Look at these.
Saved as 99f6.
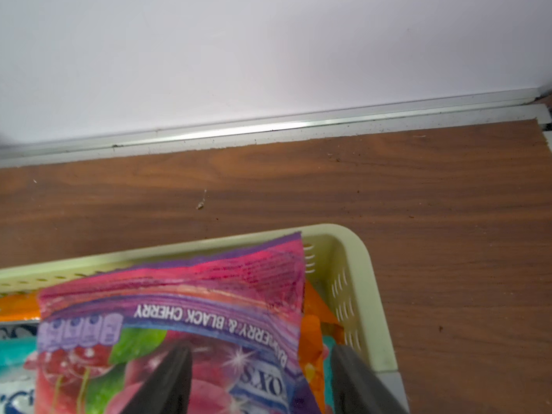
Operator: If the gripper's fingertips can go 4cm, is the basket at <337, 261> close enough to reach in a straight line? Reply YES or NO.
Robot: NO.
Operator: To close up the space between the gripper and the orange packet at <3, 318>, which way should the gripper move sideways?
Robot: Left.
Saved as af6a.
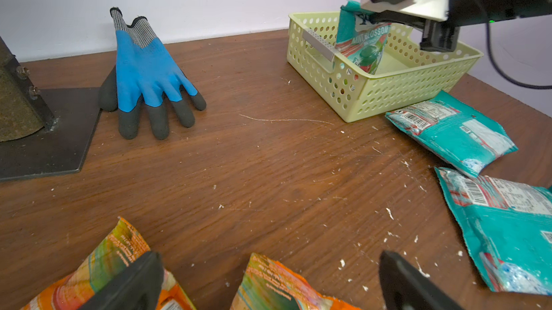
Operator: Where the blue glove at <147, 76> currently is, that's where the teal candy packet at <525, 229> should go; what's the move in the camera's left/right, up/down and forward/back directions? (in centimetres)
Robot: Left: 44.1cm / up: 16.8cm / forward: 8.3cm.
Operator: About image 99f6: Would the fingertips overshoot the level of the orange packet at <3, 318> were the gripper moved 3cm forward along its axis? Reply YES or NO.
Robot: NO.
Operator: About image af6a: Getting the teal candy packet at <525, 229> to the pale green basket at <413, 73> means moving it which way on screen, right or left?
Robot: Left.
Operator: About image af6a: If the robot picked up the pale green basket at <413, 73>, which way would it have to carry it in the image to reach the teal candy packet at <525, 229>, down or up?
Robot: Down.
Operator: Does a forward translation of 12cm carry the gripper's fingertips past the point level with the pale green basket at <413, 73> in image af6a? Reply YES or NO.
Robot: NO.
